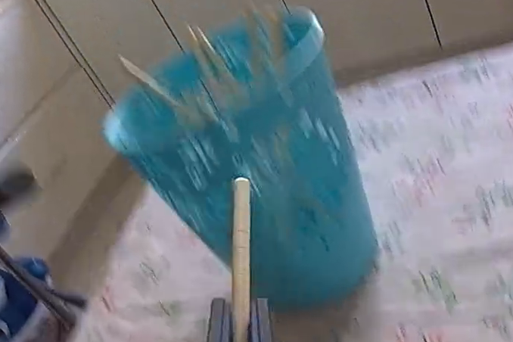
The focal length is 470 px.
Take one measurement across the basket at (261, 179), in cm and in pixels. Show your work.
True size: about 11.1 cm
Opposite edges: (157, 194), (352, 143)
Size in pixels = sqrt((352 - 157)^2 + (194 - 143)^2) = 202 px
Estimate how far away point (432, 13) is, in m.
1.097
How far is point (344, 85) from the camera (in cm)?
134.8
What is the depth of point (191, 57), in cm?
30.8
